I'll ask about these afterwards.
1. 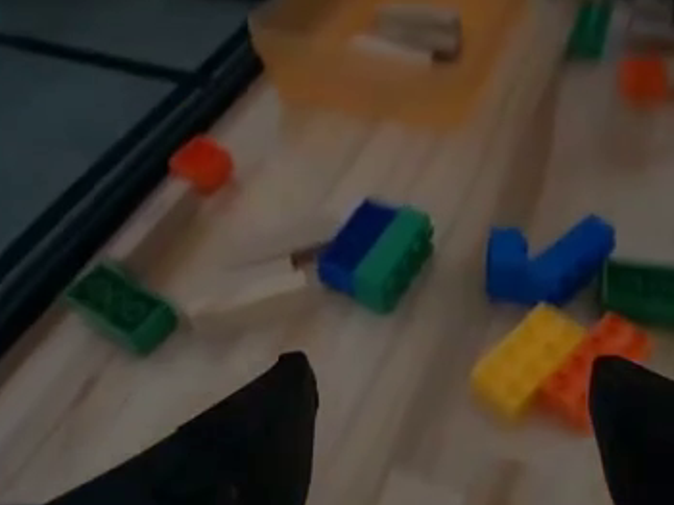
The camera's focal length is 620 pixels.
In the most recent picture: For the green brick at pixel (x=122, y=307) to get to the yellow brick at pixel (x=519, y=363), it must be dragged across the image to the right.
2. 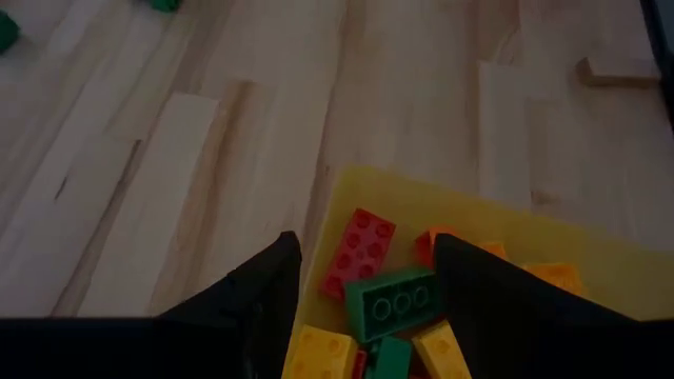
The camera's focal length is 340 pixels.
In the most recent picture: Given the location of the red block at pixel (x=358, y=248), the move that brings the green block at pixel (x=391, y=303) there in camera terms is 0.019 metres left, 0.030 metres up and 0.025 metres forward.
